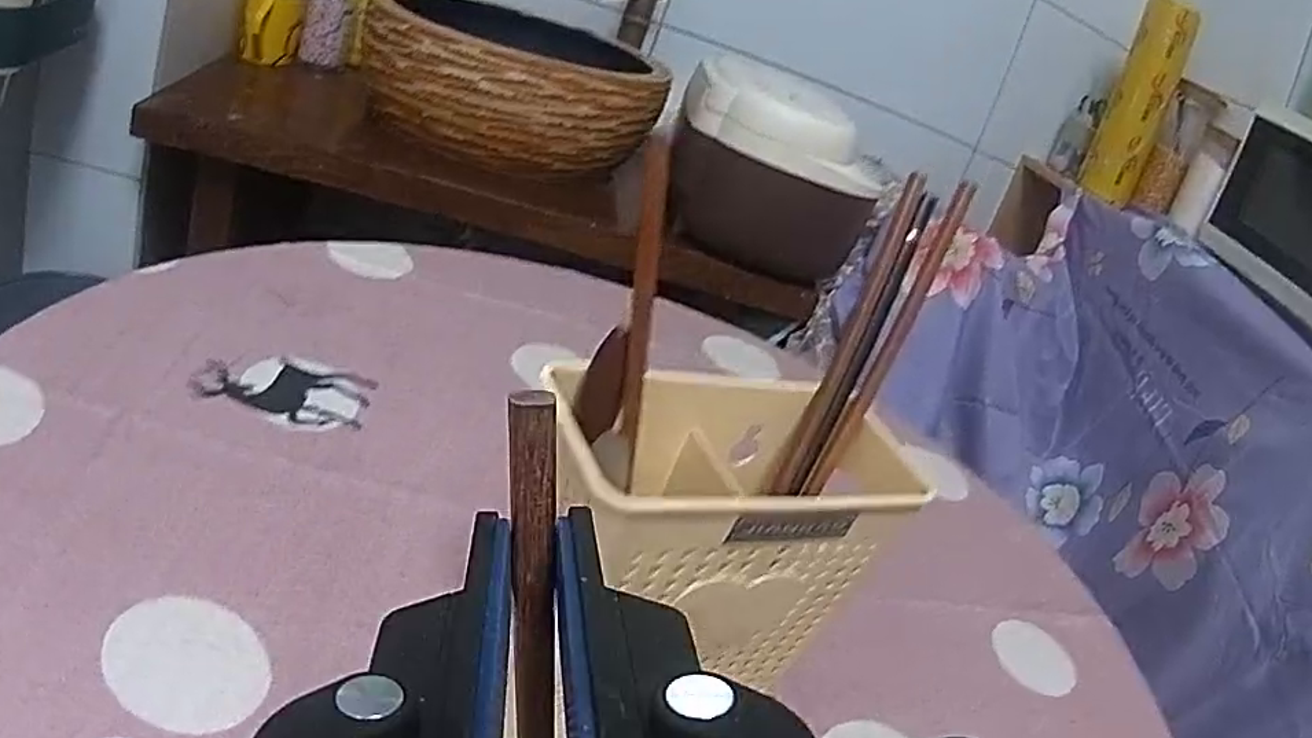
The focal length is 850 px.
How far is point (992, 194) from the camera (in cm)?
134.7
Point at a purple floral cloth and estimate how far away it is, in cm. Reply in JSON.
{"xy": [1220, 498], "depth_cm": 69.3}
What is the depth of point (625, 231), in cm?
89.0
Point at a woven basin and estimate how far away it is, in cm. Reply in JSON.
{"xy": [519, 85], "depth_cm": 85.6}
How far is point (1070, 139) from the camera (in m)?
1.235
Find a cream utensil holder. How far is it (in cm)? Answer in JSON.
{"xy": [739, 553], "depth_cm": 26.2}
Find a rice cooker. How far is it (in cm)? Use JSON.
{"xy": [781, 182], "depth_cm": 83.3}
